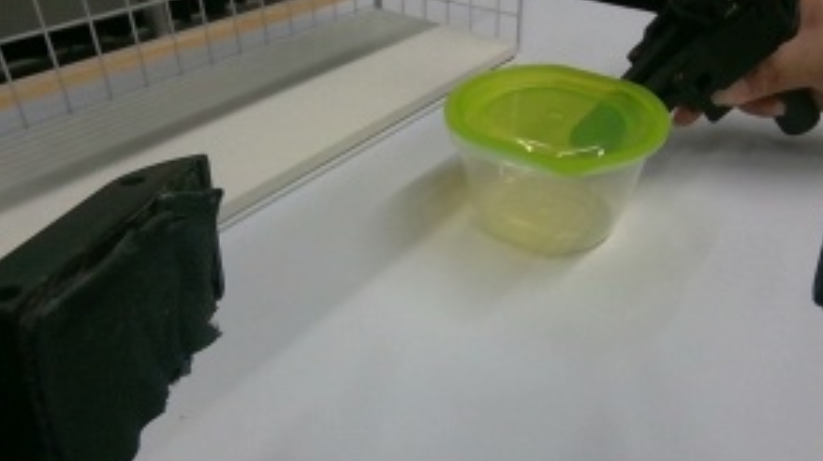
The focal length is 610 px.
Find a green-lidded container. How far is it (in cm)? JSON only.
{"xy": [557, 127], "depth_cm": 33.0}
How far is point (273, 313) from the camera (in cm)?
25.9
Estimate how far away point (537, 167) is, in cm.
26.1
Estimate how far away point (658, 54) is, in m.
0.350
